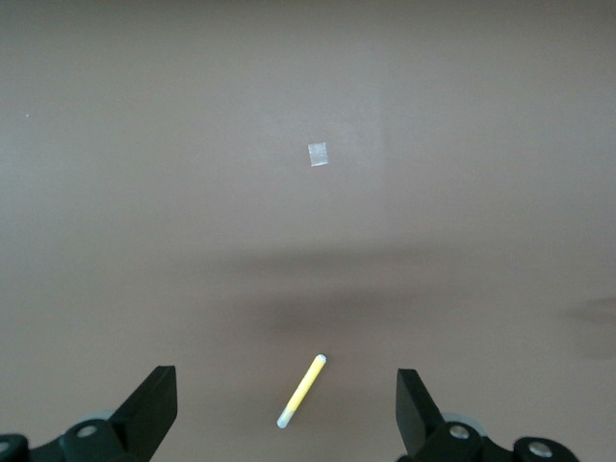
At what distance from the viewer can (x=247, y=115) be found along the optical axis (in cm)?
51.8

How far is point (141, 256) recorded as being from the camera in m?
0.553

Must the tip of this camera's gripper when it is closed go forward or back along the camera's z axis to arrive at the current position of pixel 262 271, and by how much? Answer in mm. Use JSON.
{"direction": "forward", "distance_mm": 384}

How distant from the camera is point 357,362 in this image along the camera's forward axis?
0.561 meters

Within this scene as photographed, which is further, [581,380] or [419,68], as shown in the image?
[581,380]

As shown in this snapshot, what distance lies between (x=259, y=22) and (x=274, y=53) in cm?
4.5

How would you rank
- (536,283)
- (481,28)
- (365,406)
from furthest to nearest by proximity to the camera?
(365,406) > (536,283) > (481,28)

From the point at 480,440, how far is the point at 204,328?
51.5 cm

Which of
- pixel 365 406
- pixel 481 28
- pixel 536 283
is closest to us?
pixel 481 28

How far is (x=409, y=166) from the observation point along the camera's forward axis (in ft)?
1.700

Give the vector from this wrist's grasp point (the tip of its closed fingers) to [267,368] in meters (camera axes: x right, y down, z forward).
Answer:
(-0.057, 0.141, 0.405)

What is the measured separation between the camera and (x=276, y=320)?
0.558m

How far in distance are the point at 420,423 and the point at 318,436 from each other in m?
0.532

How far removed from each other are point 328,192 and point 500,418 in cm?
43.1

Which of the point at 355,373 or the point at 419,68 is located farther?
the point at 355,373

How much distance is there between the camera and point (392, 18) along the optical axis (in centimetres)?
49.2

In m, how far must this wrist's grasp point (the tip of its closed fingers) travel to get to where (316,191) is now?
0.385

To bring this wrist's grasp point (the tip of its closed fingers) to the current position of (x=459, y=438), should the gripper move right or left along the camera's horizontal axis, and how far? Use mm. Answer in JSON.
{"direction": "right", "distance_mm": 51}

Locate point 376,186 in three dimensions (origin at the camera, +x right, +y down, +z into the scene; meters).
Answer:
(0.092, -0.069, 0.524)

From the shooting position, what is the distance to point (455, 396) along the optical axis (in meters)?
0.561

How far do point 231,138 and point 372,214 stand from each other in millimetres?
226

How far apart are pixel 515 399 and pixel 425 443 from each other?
0.565m

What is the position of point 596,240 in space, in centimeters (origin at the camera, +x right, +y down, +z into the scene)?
(40.2, 0.7, 52.0)

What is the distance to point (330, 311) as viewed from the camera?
552mm

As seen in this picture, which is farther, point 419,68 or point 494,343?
point 494,343

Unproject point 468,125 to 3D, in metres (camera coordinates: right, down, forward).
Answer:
(0.215, -0.150, 0.507)

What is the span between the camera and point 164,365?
1.890ft
